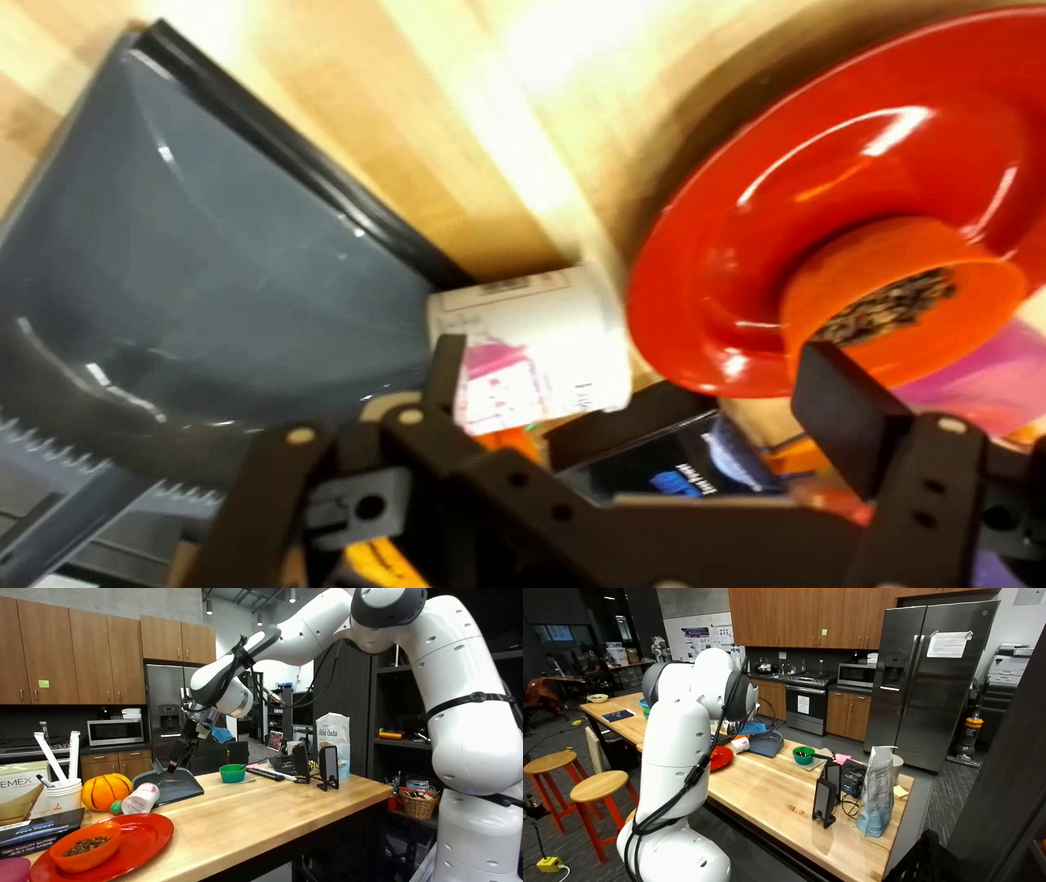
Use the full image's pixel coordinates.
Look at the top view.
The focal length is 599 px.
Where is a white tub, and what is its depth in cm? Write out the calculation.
Pixel: (542, 343)
Opposite edges: (516, 278), (543, 421)
Size in pixels = √((543 − 516)² + (421 − 278)²) = 146 px
Real size ≈ 7.3 cm
Distance from the camera = focal length × real size ÷ size in pixels = 599 × 7.3 ÷ 146 = 29.9 cm
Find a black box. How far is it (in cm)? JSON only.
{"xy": [661, 465], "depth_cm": 44.1}
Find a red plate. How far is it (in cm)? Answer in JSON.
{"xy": [702, 244], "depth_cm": 31.9}
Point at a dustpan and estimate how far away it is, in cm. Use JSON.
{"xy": [221, 244], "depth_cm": 28.8}
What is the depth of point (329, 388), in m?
0.36
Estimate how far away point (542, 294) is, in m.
0.30
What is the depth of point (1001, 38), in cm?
23.2
